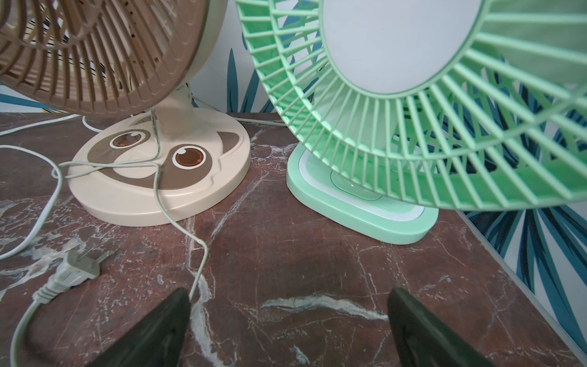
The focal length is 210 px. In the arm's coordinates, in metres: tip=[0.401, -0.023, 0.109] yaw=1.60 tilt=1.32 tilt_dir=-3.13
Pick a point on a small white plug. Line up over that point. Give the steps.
Small white plug: pixel (78, 268)
Where the gripper would land: (282, 352)
Offset right in the image ≈ -0.171 m
Offset up in the image ≈ 0.044 m
Image right, in the arm's axes = (cos(yaw), sin(yaw)) = (cos(1.60), sin(1.60)) = (-0.029, 1.000)
Image up, in the arm's axes = (-sin(yaw), cos(yaw)) = (-1.000, -0.029)
Move = offset right × image right + offset up × image up = -0.171 × (-0.029, 1.000) + 0.044 × (-1.000, -0.029) = (-0.039, -0.172) m
Target = tip + move = (0.401, -0.023) + (-0.039, -0.172) = (0.362, -0.195) m
Length of the move = √((-0.039)² + (-0.172)²) = 0.176 m
Already lined up (within 0.02 m)? 0.176 ≥ 0.02, so no
